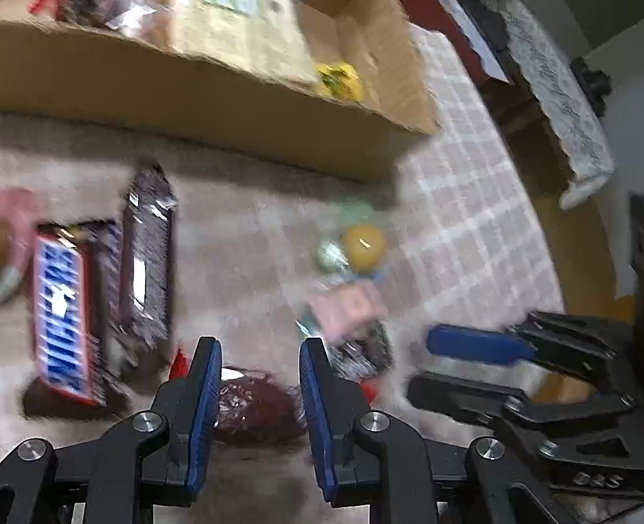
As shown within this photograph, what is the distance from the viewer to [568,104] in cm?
93.3

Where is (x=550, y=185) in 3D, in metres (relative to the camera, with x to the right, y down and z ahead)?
(0.952, -0.297, 1.356)

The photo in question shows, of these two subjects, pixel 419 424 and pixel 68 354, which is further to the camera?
pixel 419 424

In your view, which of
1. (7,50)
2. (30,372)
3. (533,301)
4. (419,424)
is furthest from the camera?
(533,301)

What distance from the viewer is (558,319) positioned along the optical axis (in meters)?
0.20

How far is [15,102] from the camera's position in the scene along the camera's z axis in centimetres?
11.3

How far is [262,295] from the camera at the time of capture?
0.584 ft

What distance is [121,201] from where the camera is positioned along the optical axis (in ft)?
0.49

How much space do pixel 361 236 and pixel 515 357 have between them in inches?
4.26

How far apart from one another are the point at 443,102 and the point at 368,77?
0.474ft

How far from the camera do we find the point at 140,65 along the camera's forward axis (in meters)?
0.11

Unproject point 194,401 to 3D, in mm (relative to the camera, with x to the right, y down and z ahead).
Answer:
(-30, 34, 85)

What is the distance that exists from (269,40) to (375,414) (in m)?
0.18

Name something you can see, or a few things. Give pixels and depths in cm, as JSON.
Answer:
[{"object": "cardboard box", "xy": [143, 85], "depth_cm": 12.2}]

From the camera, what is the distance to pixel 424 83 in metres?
0.21

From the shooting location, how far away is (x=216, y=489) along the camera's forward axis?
0.14 meters

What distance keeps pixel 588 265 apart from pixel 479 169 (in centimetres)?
125.3

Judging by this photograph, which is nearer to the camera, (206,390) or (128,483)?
(128,483)
